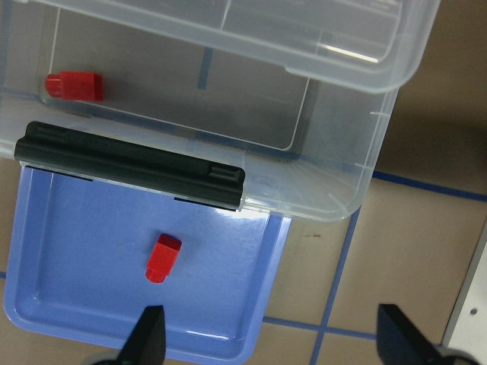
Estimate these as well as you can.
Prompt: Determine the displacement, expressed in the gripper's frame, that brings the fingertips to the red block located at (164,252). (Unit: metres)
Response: 0.115 to the left, 0.060 down, 0.282 forward

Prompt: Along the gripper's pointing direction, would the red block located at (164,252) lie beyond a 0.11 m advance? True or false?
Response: true

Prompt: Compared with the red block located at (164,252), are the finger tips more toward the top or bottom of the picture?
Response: bottom

